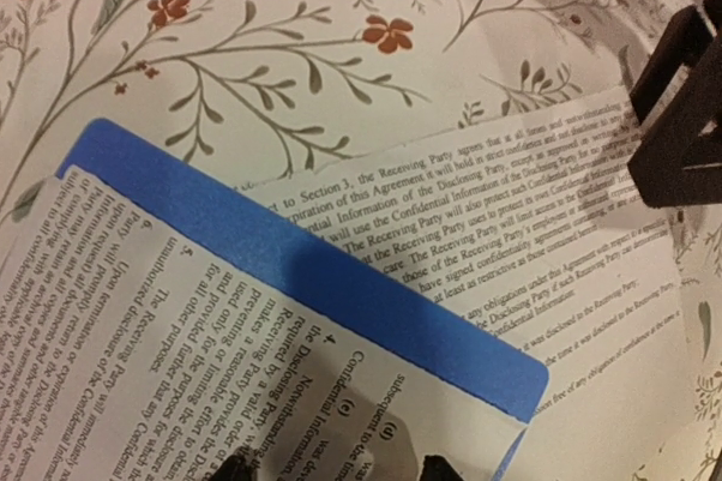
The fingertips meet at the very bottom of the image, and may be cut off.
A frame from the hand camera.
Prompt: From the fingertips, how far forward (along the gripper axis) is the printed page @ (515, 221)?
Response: approx. 0.05 metres

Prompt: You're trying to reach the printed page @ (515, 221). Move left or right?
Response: right

